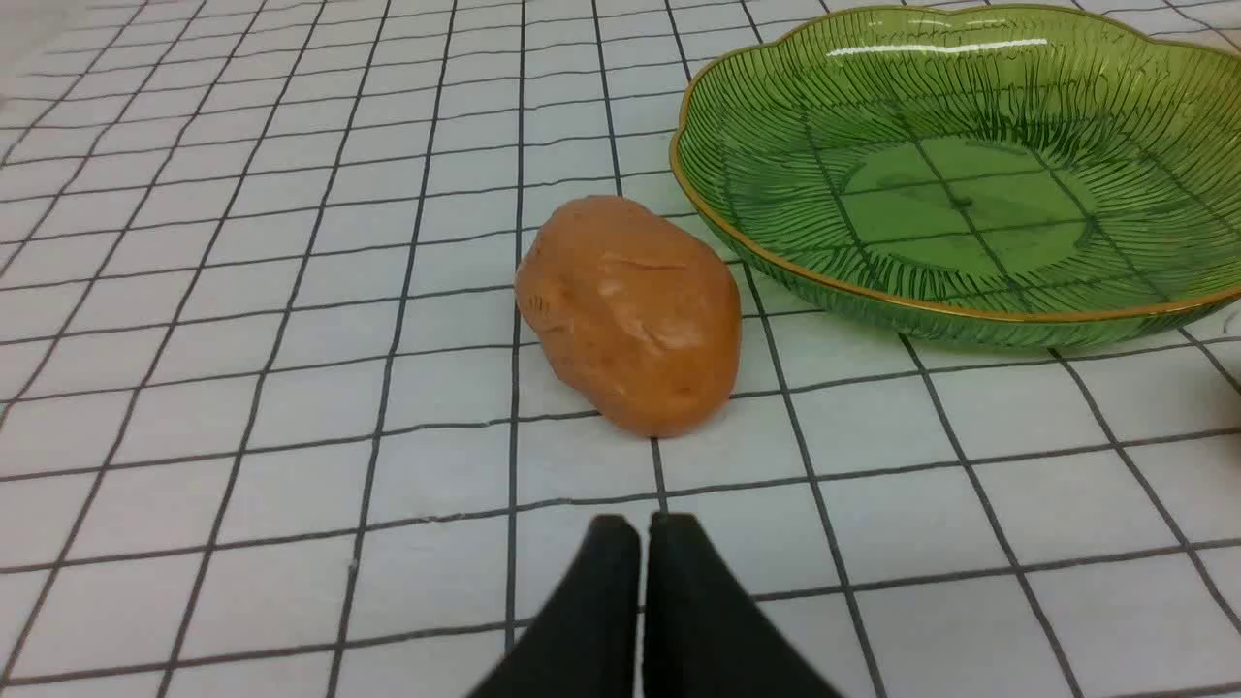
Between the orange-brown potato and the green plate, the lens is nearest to the orange-brown potato.
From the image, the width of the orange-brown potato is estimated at 8.3 centimeters.
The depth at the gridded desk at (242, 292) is 37.1 centimeters.
